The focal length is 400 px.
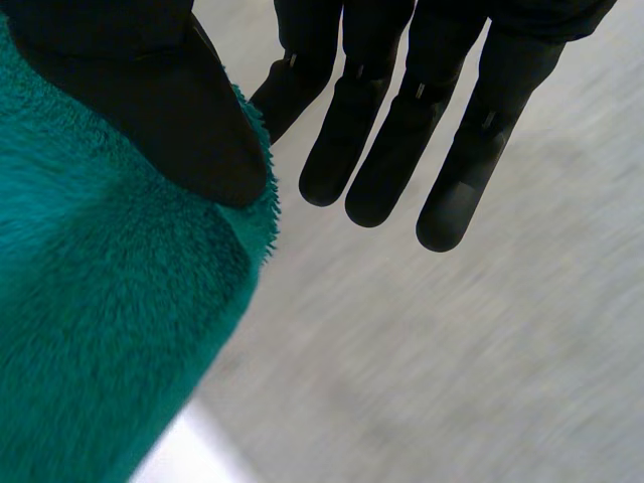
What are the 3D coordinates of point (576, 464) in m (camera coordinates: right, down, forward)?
(0.293, 0.257, 0.446)

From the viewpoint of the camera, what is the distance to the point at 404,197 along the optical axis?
0.51 meters

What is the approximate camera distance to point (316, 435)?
18.98 inches

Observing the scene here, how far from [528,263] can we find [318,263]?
259mm

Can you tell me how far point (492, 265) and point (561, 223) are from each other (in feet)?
0.33

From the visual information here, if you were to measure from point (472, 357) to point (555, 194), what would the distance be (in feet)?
0.75

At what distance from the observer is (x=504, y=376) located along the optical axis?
0.47m

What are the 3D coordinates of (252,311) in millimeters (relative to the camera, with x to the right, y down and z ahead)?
(-86, 95, 513)

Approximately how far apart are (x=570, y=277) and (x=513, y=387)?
150mm

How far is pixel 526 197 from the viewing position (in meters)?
0.49

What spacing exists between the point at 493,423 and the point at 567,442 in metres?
0.08

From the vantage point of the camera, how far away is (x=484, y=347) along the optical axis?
0.47m

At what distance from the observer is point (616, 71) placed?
50.4 cm

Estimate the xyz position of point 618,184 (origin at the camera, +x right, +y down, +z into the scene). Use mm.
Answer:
(370, -66, 484)

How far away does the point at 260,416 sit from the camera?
1.618ft

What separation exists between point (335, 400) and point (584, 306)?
319 millimetres

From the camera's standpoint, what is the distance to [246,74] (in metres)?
0.56

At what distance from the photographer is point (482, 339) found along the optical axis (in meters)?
0.48
